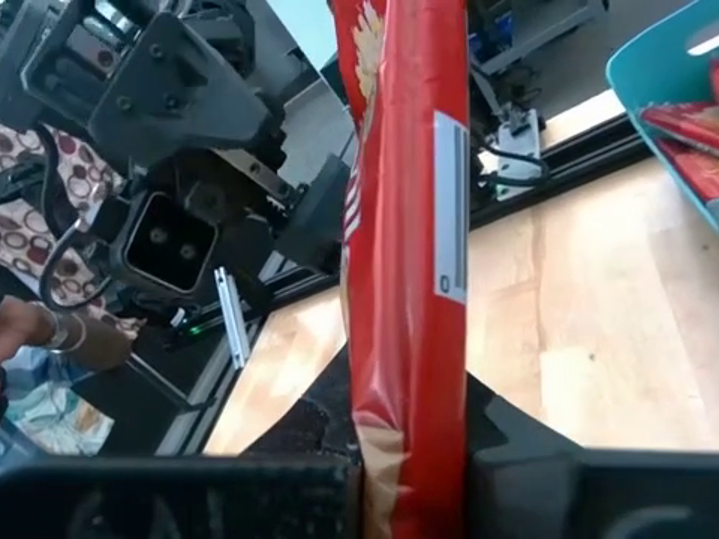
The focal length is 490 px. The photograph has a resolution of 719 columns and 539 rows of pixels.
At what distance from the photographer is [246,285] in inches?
28.63

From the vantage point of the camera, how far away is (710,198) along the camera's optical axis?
0.980 feet

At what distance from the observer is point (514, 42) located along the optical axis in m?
2.58

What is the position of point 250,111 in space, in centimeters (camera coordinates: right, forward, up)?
(-4.1, 18.0, 6.0)

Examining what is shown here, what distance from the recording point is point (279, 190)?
0.842ft

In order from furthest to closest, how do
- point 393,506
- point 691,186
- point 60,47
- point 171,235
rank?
point 691,186
point 171,235
point 60,47
point 393,506

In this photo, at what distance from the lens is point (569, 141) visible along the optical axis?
55.0 cm

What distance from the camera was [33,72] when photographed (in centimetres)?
17.8

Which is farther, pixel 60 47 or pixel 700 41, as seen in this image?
pixel 700 41

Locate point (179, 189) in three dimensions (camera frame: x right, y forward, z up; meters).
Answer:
(-0.092, 0.240, 0.041)

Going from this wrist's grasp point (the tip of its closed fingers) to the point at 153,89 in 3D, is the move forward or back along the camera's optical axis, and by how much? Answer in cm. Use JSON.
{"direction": "forward", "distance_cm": 7.5}

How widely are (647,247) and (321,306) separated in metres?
0.40

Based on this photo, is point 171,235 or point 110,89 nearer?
point 110,89

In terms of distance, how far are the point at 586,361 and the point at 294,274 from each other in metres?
0.48

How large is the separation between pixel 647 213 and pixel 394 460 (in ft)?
1.47

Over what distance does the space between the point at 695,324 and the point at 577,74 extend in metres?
2.50

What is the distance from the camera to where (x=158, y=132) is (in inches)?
7.43

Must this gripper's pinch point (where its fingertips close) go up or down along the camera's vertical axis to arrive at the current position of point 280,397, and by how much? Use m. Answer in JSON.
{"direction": "down", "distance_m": 0.132}

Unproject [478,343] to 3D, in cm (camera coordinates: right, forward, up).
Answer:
(10.5, 43.7, -6.6)

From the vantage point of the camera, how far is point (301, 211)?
0.832ft

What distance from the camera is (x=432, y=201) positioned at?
0.218 feet

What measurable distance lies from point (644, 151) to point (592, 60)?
2366 millimetres

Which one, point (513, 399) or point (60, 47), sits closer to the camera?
point (60, 47)

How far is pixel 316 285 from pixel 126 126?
52.0 cm

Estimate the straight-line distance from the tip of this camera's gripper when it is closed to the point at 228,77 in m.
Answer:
0.13

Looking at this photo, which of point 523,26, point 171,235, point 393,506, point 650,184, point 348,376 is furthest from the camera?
point 523,26

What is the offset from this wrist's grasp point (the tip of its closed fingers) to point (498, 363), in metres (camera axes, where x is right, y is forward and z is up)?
(0.110, 0.296, -0.058)
